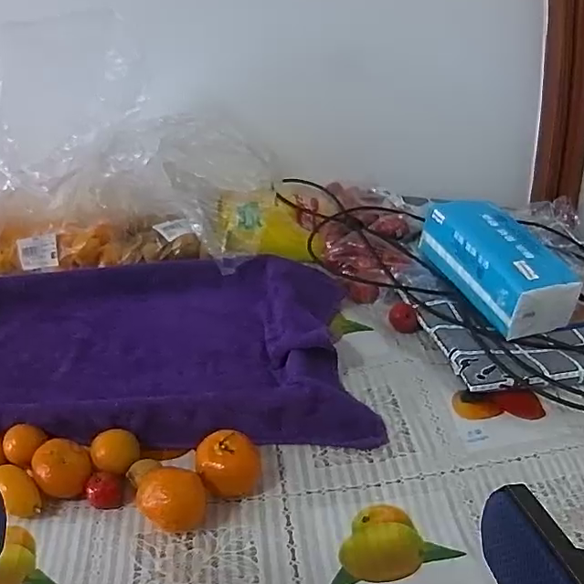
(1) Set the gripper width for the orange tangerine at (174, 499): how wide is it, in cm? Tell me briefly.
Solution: 4.1 centimeters
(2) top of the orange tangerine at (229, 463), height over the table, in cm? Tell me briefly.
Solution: It reaches 3.4 centimeters.
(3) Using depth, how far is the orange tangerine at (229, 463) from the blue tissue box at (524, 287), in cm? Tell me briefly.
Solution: Somewhere around 28.1 centimeters.
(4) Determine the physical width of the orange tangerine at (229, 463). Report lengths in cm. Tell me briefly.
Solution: Maybe 4.0 centimeters.
